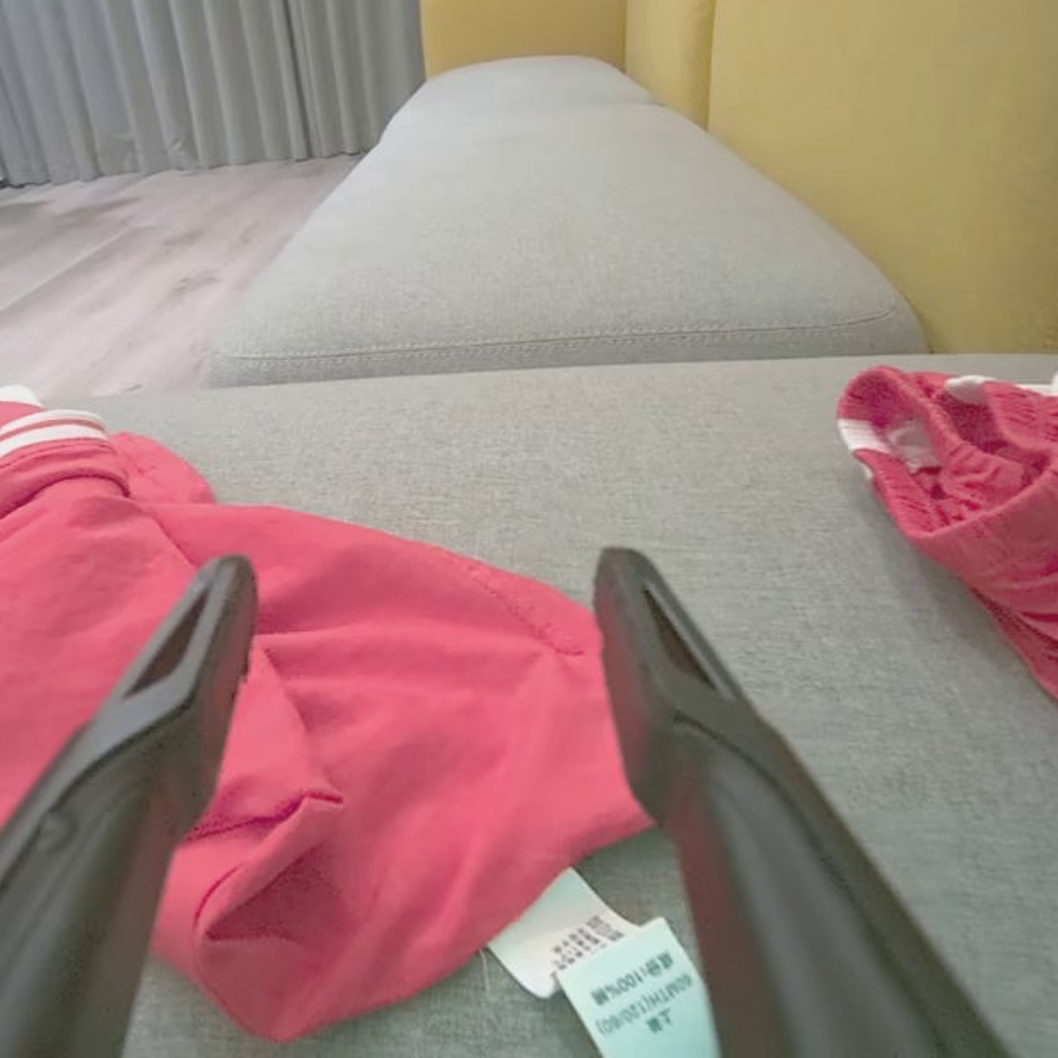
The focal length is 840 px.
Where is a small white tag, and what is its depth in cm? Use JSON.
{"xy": [567, 927], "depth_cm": 17.8}
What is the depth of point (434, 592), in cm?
25.2
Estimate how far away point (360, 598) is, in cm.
25.4
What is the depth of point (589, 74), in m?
1.99
